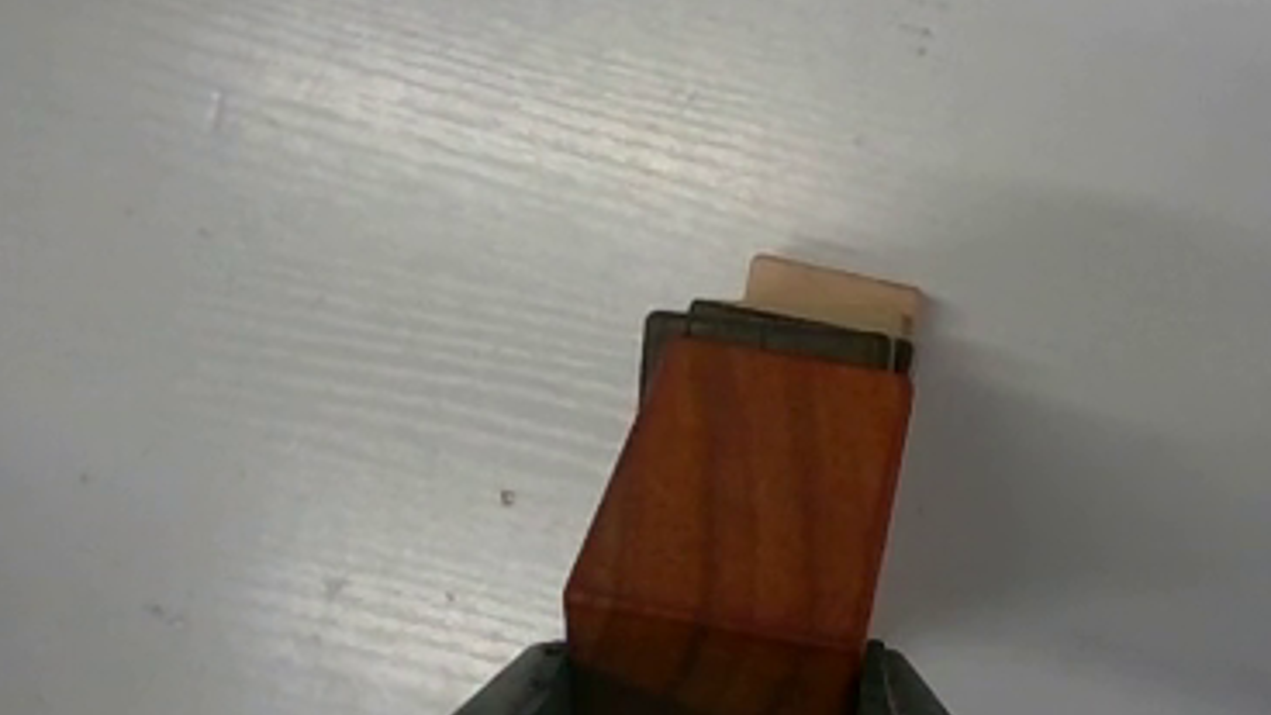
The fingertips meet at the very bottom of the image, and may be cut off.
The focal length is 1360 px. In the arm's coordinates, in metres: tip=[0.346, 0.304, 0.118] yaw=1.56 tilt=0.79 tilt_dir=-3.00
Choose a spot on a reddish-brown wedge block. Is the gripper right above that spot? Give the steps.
Reddish-brown wedge block: pixel (730, 554)
Going straight down, the gripper lands at: (714, 683)
Offset right in the picture ≈ 0.003 m
Offset up in the picture ≈ 0.015 m
Picture right, in the arm's axes = (cos(yaw), sin(yaw)) = (cos(1.56), sin(1.56)) = (0.011, 1.000)
Picture up, in the arm's axes = (-sin(yaw), cos(yaw)) = (-1.000, 0.011)
Move = offset right × picture right + offset up × picture up = 0.003 × (0.011, 1.000) + 0.015 × (-1.000, 0.011) = (-0.015, 0.003) m
Target = tip + move = (0.346, 0.304) + (-0.015, 0.003) = (0.331, 0.307) m
Distance to move = √((-0.015)² + 0.003²) = 0.015 m
Lined up (within 0.02 m)? 0.015 < 0.02, so yes
